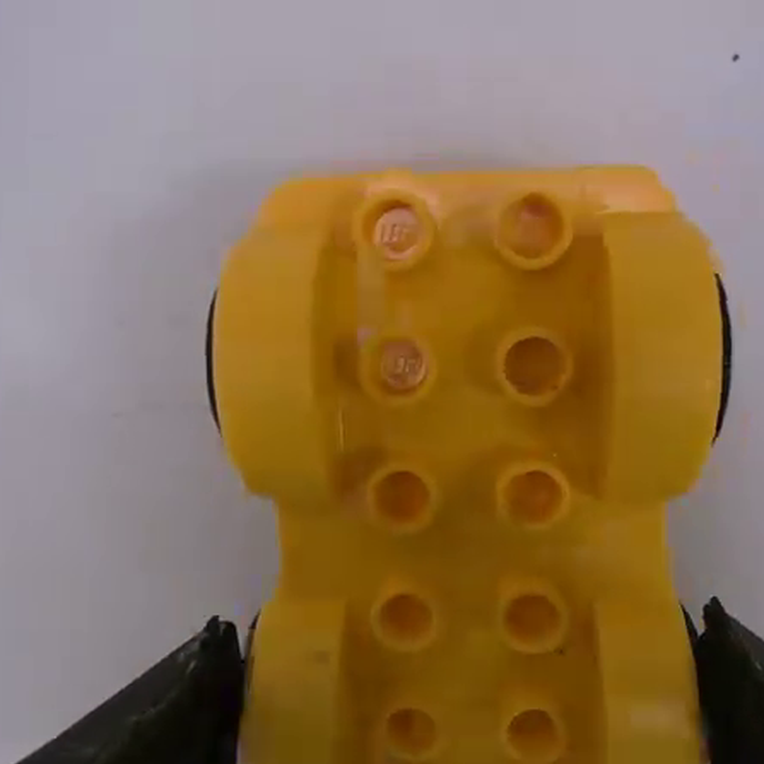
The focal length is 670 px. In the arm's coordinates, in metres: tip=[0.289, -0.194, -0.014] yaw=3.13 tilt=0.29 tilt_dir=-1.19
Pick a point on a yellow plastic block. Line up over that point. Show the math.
Yellow plastic block: at (467, 363)
Spot straight below the gripper: (457, 658)
Error right in the image ≈ 0.003 m
Error up in the image ≈ 0.043 m
Image right, in the arm's axes = (cos(yaw), sin(yaw)) = (cos(3.13), sin(3.13)) = (-1.000, 0.012)
Image up, in the arm's axes = (-sin(yaw), cos(yaw)) = (-0.012, -1.000)
Move = error right · image right + error up · image up = 0.003 · (-1.000, 0.012) + 0.043 · (-0.012, -1.000) = (-0.004, -0.043) m
New position = tip + move = (0.289, -0.194) + (-0.004, -0.043) = (0.285, -0.237) m
Length of the move = √((-0.004)² + (-0.043)²) = 0.043 m
Lined up before the move (within 0.02 m)? 0.043 ≥ 0.02, so no
